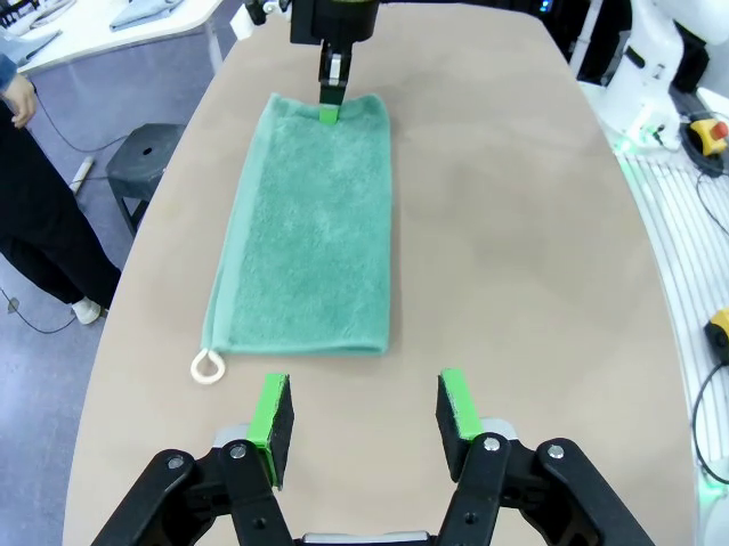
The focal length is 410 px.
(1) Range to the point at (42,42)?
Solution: Around 81.4 cm.
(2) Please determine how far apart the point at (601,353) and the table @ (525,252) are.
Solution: Around 13.0 cm.
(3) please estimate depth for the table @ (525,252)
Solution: Around 40.7 cm.
